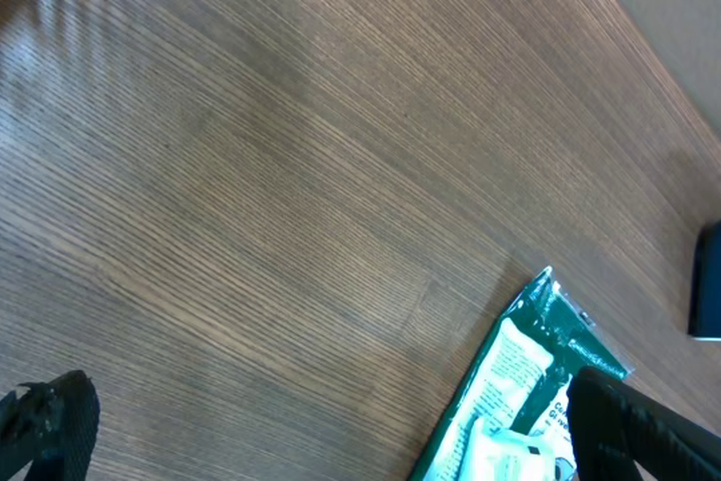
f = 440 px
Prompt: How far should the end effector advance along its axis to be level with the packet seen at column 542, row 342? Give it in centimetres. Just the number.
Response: 17.5

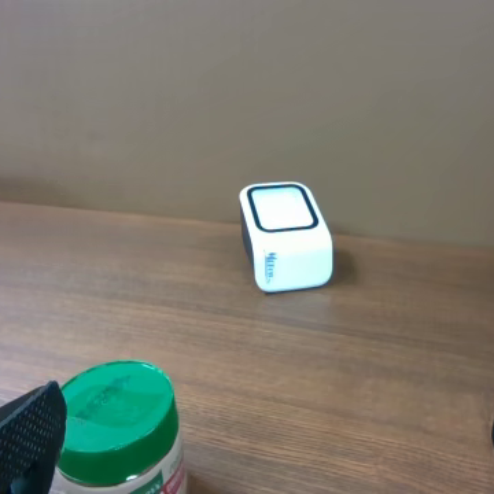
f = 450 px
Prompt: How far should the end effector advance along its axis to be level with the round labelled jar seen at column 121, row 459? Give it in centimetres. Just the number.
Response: 6.3

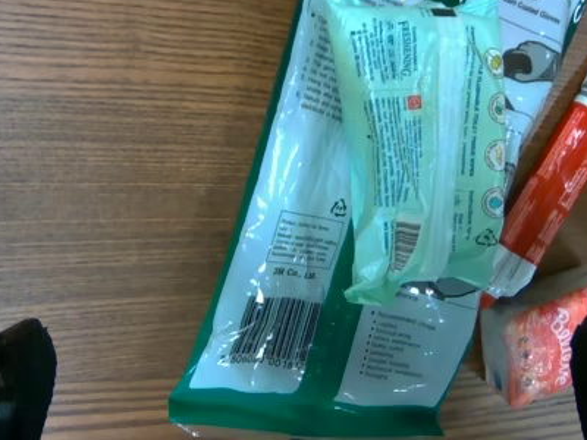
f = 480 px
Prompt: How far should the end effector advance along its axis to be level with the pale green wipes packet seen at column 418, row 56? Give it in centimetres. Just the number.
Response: 10.9

